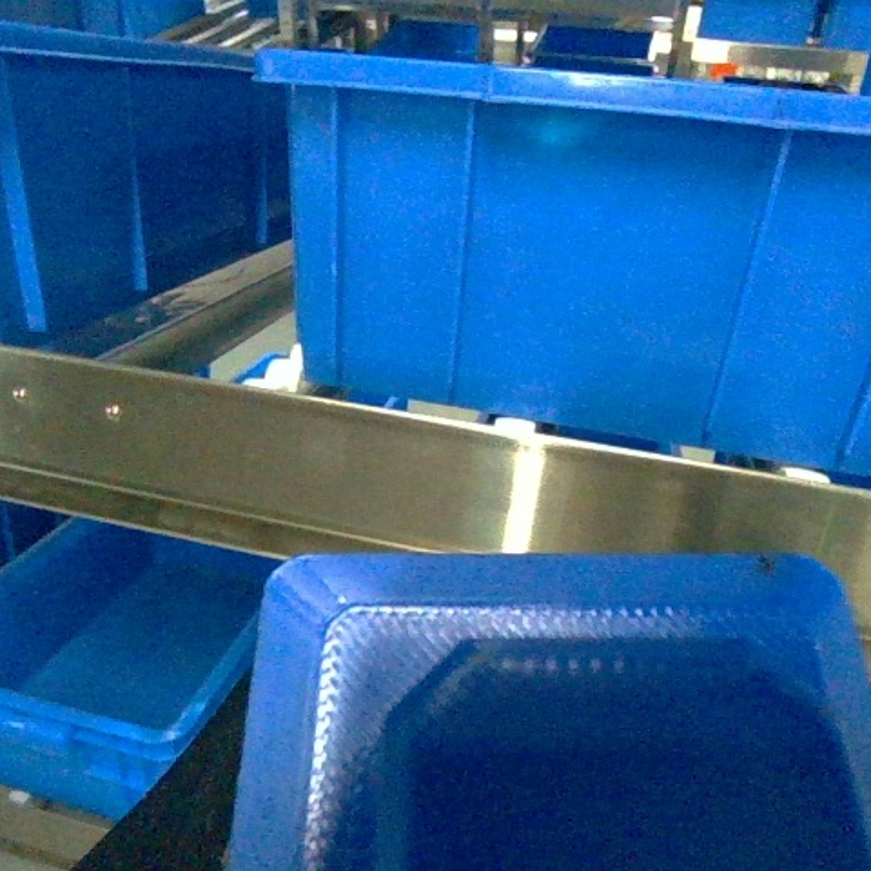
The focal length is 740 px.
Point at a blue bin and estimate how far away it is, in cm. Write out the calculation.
Position in the image: (703, 264)
Endpoints: (606, 432), (637, 81)
Apparent span = √((637 − 606)² + (432 − 81)²) = 352 px
Physical span ≈ 16.6 cm
Distance = focal length × physical span ÷ apparent span = 740 × 16.6 ÷ 352 = 34.9 cm
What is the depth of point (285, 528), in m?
0.376
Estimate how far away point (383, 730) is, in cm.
7.3
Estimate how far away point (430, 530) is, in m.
0.356
